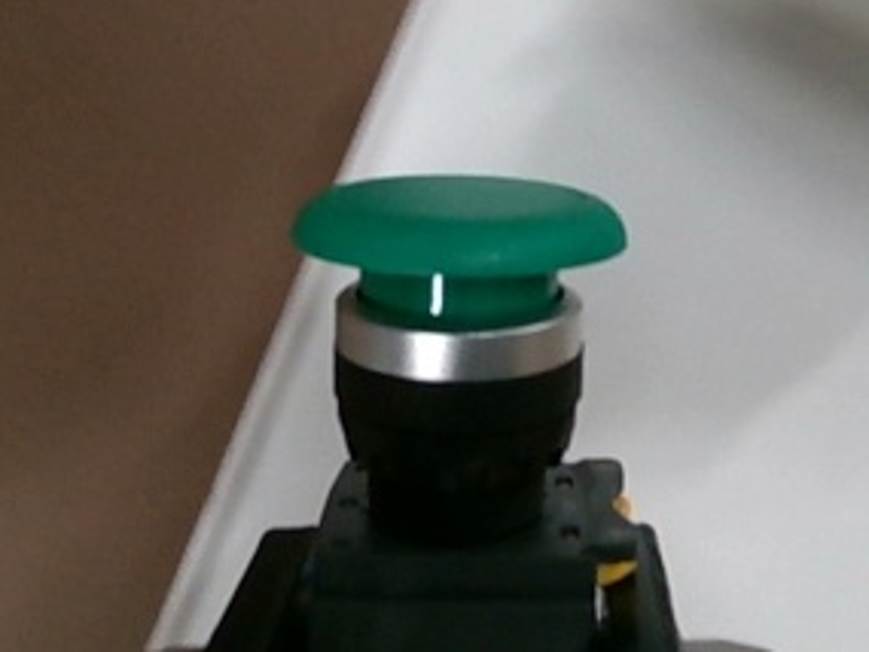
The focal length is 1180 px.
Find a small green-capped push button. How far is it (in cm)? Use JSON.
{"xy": [449, 251], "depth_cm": 12.8}
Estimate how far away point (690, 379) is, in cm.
28.9
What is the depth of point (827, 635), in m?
0.292
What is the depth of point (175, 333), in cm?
28.3
